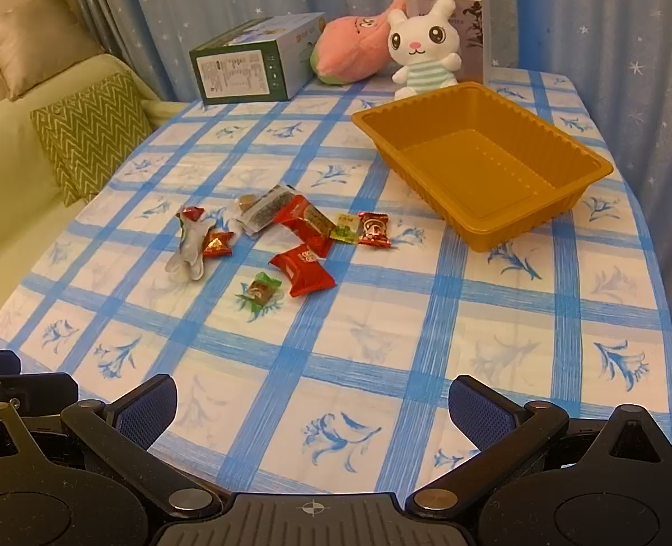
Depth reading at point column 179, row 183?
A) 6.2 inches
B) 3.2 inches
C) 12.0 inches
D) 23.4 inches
D

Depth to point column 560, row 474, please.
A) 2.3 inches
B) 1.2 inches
A

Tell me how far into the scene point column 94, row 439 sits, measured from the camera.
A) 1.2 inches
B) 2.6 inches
B

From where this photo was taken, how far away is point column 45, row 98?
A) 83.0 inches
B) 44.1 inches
B

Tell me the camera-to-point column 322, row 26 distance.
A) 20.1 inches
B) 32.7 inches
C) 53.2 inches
B

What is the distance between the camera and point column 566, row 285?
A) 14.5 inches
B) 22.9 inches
A

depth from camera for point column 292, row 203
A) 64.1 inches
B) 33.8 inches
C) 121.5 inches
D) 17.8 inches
D

